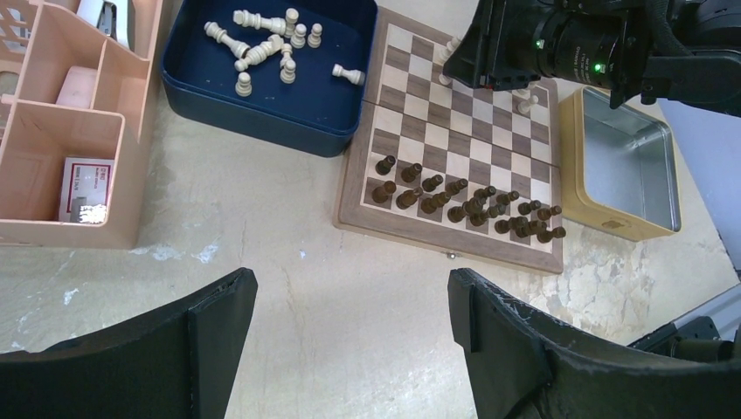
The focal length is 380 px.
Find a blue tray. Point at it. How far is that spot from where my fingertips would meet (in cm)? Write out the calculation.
Where the fingertips would meet: at (356, 276), depth ~ 14.8 cm
Blue tray: at (297, 102), depth ~ 41.6 cm
Forward = object depth - fingertip depth = 41.6 - 14.8 = 26.8 cm
Right of the fingertips ~ -7.9 cm
Down from the fingertips ~ -14.7 cm
Straight-line distance = sqrt(forward**2 + right**2 + down**2) = sqrt(26.8**2 + (-7.9)**2 + (-14.7)**2) = 31.6 cm
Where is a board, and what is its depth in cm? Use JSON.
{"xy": [453, 128], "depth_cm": 45.5}
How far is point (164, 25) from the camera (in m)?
0.36
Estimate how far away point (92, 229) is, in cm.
25.0
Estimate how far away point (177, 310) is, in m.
0.10
